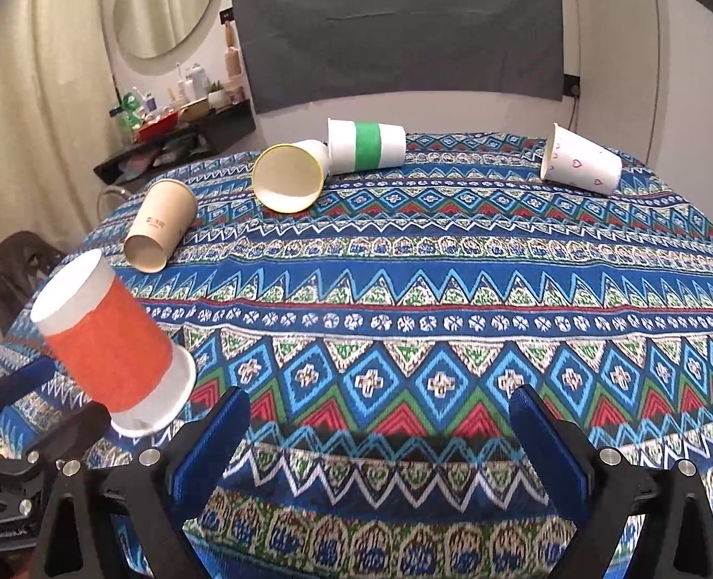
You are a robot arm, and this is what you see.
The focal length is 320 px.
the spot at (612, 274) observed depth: 19.1 centimeters
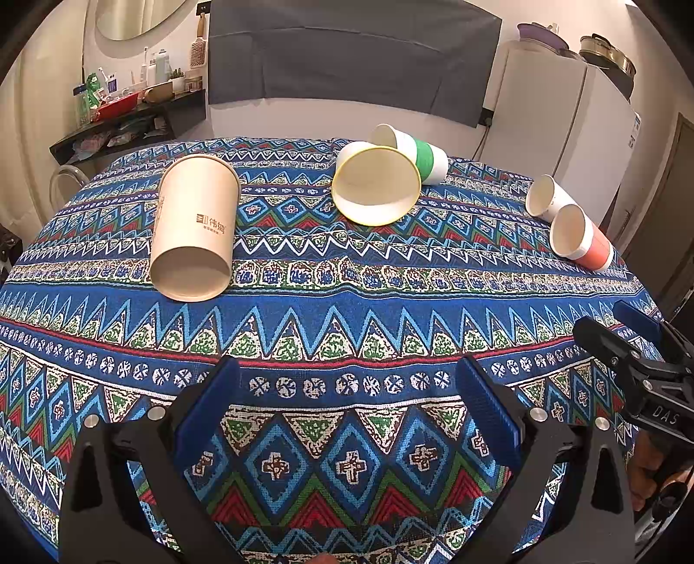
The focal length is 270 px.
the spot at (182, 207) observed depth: 13.0 centimeters
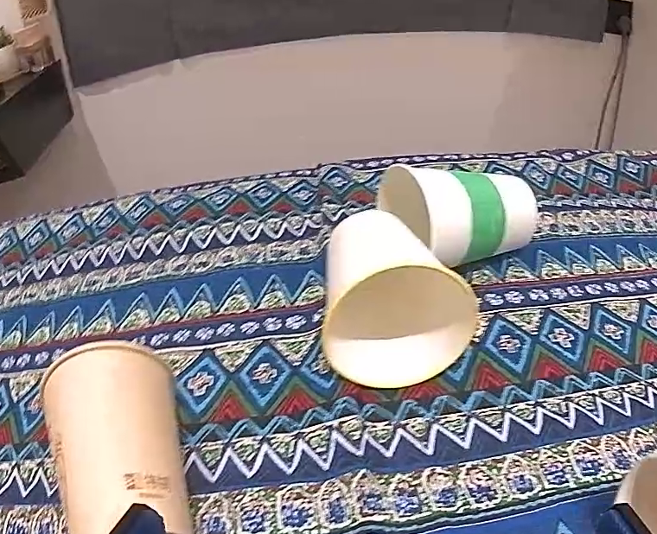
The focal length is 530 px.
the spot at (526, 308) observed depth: 31.6 centimeters
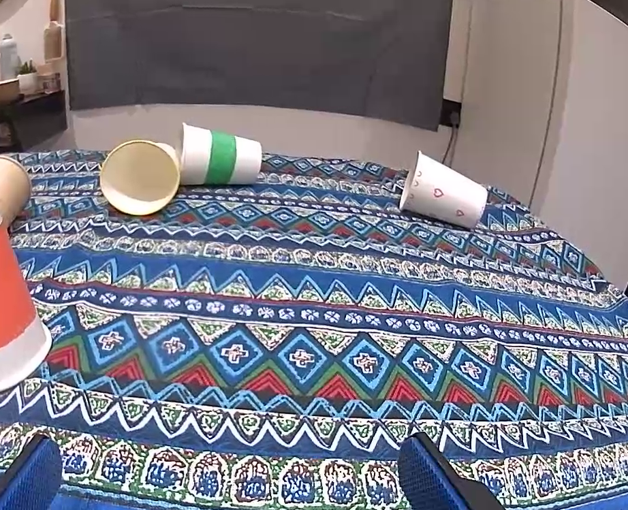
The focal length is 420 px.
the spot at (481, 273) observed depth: 37.1 centimeters
